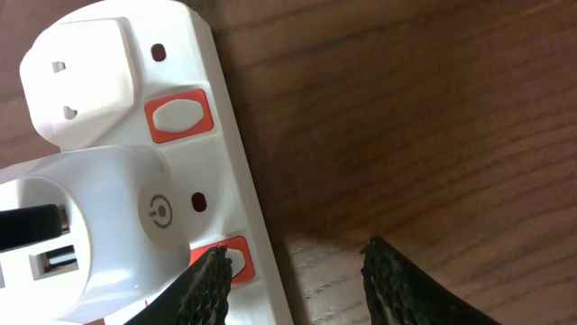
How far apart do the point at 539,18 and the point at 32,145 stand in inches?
8.89

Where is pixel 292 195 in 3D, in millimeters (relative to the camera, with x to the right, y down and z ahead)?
(3, 14, 119)

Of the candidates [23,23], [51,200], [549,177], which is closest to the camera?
[51,200]

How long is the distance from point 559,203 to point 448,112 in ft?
0.156

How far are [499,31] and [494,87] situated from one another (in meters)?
0.020

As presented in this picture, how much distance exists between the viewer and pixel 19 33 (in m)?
0.148

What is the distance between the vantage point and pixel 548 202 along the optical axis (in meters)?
0.100

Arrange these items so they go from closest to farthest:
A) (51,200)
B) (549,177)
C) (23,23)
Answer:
(51,200) < (549,177) < (23,23)

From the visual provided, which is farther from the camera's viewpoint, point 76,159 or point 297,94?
point 297,94

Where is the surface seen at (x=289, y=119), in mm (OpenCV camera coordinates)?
(2, -17, 119)

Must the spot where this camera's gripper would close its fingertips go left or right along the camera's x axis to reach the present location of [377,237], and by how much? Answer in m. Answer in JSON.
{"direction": "right", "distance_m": 0.035}

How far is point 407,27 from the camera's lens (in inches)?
4.28

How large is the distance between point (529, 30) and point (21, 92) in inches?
8.87

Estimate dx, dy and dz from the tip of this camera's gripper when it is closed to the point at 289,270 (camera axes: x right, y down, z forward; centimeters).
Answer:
(0.2, 1.0, 2.5)

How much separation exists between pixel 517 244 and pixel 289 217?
8.2cm

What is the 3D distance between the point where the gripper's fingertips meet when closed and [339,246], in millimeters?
30

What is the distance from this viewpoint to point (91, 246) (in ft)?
0.231

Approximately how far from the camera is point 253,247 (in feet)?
0.338

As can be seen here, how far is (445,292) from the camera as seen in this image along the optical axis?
0.065 metres

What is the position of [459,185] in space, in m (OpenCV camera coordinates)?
(0.063, 0.009, 0.106)

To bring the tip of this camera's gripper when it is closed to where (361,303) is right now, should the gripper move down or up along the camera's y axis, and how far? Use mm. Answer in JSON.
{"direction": "down", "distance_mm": 21}

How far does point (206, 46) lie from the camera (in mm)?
113

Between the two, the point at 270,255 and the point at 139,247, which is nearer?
the point at 139,247

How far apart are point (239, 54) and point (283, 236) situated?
78 millimetres

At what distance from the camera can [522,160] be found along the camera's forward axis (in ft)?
0.333

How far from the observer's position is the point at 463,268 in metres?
0.106

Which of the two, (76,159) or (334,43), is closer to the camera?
(76,159)
